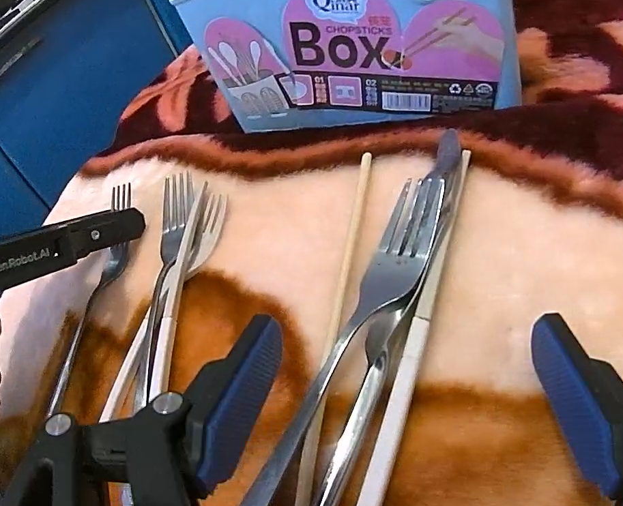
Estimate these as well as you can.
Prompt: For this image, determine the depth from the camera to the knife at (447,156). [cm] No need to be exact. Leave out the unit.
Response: 18

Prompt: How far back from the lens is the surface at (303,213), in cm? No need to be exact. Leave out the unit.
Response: 20

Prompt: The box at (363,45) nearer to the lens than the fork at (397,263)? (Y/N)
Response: N

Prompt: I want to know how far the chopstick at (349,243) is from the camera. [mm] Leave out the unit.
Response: 174

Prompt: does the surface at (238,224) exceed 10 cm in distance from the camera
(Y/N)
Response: Y

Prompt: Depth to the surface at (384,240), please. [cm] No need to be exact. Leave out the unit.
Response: 17

